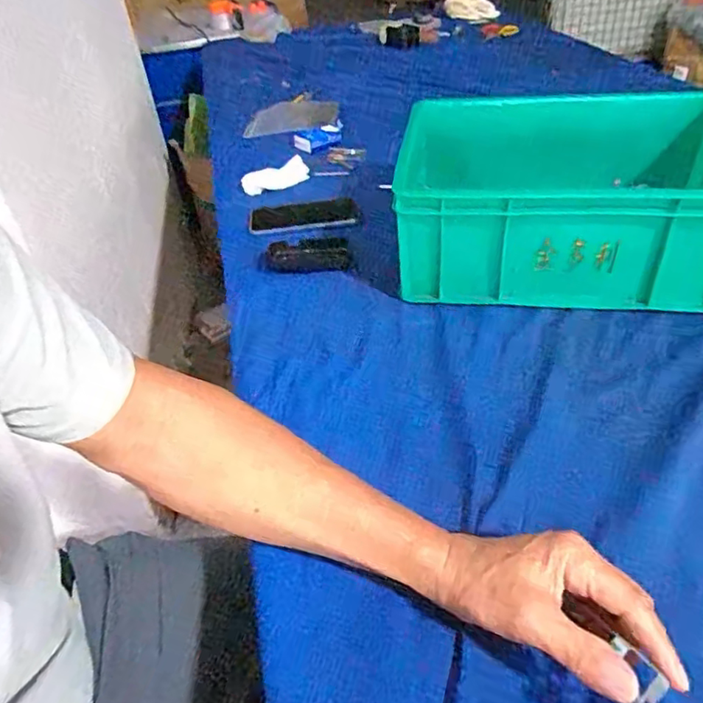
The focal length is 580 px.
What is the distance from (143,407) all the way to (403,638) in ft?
0.788

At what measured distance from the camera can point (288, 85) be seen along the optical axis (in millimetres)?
1676

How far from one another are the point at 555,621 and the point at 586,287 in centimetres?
40.8

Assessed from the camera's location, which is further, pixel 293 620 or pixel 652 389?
pixel 652 389

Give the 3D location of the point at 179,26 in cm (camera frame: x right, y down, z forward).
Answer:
(-68.2, -128.9, 224.8)

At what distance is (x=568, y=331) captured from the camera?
64.6 cm

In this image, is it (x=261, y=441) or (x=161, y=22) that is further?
(x=161, y=22)

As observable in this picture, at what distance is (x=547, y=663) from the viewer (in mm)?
376

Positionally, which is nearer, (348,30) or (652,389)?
(652,389)

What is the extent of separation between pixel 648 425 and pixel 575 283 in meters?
0.169

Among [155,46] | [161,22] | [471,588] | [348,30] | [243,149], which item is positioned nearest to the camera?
[471,588]

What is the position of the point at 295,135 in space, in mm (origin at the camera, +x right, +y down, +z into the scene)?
(-108, -420, 1110)

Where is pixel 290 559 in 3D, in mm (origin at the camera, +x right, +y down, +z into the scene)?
(-46, 158, 446)

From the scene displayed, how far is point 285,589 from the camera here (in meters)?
0.438

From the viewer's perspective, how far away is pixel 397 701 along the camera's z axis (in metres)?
0.393

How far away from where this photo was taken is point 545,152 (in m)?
0.918

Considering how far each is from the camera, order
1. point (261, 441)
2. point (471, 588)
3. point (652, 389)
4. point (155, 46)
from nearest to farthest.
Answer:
point (471, 588)
point (261, 441)
point (652, 389)
point (155, 46)

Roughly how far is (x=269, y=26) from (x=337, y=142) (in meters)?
1.128

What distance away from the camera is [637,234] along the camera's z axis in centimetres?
59.2

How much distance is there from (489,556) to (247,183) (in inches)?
31.10

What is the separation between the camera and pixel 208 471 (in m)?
0.390

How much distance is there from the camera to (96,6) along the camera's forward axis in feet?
4.470

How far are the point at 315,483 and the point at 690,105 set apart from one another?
2.318 feet
